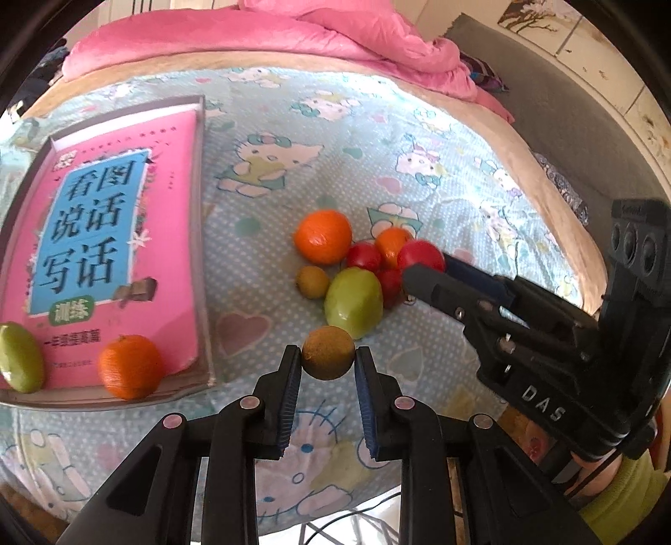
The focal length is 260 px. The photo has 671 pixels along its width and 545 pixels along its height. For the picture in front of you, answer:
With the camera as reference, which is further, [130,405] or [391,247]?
[391,247]

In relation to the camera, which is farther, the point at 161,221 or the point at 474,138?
the point at 474,138

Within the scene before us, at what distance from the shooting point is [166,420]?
0.206 ft

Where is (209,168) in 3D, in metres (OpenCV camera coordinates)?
(-0.114, -0.113, 0.207)

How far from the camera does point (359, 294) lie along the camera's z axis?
170 mm

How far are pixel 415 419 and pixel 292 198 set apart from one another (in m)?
0.20

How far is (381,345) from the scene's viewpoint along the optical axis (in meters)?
0.19

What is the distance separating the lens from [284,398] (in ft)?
0.27

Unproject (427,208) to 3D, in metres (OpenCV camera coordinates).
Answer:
(0.113, -0.091, 0.276)

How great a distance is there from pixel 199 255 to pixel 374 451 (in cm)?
13.9

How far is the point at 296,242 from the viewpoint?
19.0cm

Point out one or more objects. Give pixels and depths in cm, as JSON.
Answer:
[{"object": "small brown fruit", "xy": [328, 353], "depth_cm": 11.0}]

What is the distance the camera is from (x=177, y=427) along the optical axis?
61 mm

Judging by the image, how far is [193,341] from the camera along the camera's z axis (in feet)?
0.45

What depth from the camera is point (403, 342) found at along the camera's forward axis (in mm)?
191

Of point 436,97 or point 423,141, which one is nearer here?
point 423,141

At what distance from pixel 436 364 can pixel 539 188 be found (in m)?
0.70

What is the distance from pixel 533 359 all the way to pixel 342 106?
417 mm
